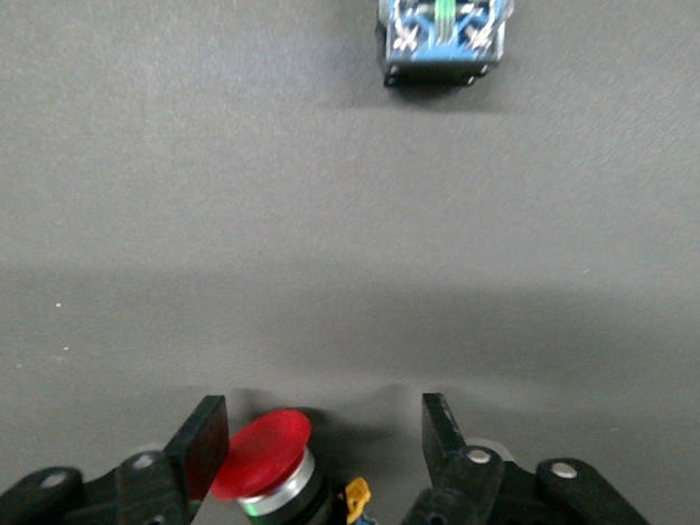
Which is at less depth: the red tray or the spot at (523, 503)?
I can't spot any red tray.

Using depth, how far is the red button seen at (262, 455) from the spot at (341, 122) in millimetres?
approx 115 millimetres

